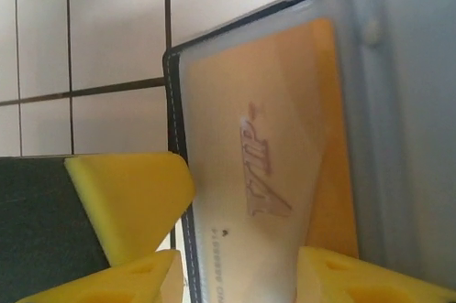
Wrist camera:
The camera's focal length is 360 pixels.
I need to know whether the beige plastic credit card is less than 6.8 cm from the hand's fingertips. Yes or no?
Yes
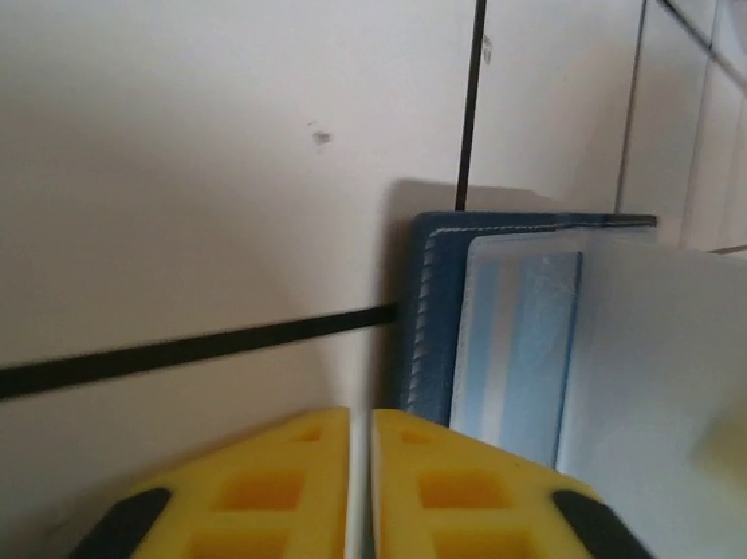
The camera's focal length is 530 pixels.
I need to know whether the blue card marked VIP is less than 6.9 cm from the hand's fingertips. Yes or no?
Yes
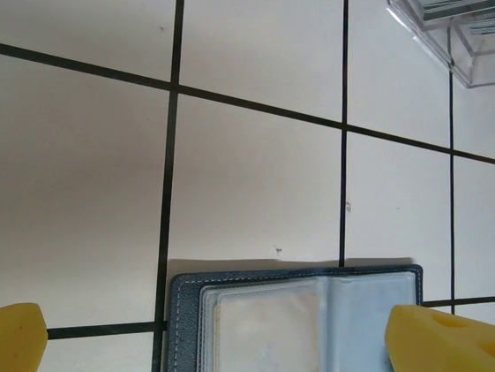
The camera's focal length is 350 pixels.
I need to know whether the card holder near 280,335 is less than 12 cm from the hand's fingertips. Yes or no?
Yes
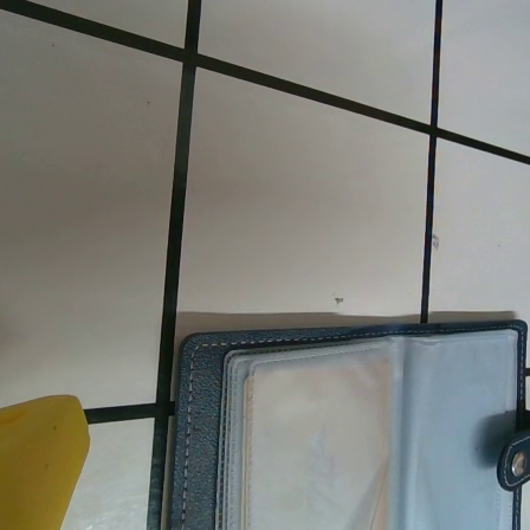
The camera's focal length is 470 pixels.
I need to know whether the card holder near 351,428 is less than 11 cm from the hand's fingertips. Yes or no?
Yes
